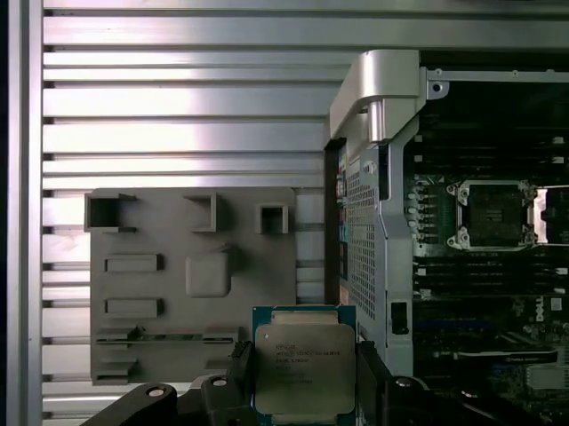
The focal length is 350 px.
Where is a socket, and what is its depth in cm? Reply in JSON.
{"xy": [491, 215], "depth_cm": 37.1}
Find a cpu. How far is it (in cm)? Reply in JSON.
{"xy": [304, 367], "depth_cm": 14.8}
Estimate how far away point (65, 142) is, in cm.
38.0
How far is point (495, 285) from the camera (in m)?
0.369
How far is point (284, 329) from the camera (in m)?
0.149
